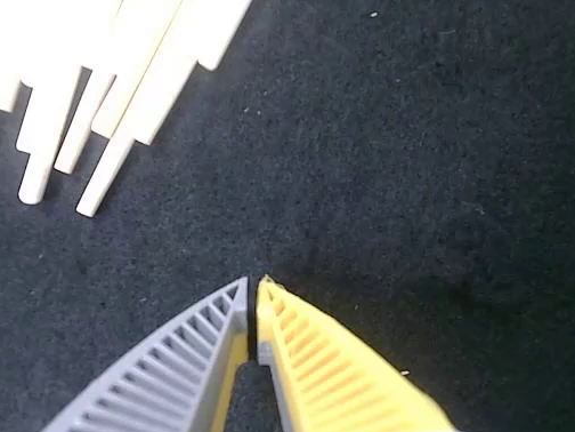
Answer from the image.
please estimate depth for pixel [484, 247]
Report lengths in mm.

The camera is 136mm from pixel [484, 247].

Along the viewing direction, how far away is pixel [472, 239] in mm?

That's 136mm.

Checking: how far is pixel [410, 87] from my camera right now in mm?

About 140mm from the camera.

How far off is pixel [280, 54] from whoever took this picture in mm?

Around 143mm.

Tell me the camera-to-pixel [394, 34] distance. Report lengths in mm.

Looks like 141mm.

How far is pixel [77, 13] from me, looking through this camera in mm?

Roughly 145mm from the viewpoint.

